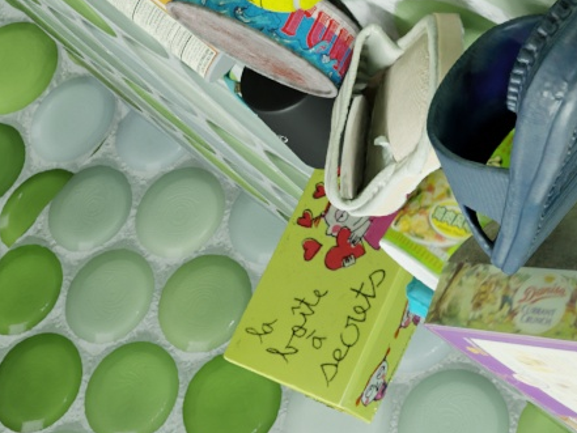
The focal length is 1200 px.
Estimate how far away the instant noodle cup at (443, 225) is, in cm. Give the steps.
Opposite edges: (510, 133), (410, 274)
True size across the view ~ 11.4 cm
Apparent size = sqrt((510 - 410)**2 + (274 - 133)**2) = 173 px
Distance = focal length * true size / apparent size = 1200 * 11.4 / 173 = 79.1 cm
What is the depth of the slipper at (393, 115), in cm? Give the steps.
Opposite edges: (424, 16), (382, 216)
True size across the view ~ 12.5 cm
Apparent size = sqrt((424 - 382)**2 + (216 - 16)**2) = 204 px
Distance = focal length * true size / apparent size = 1200 * 12.5 / 204 = 73.5 cm
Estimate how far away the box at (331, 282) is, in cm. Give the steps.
Opposite edges: (321, 172), (230, 362)
True size across the view ~ 17.6 cm
Apparent size = sqrt((321 - 230)**2 + (362 - 172)**2) = 211 px
Distance = focal length * true size / apparent size = 1200 * 17.6 / 211 = 100.1 cm
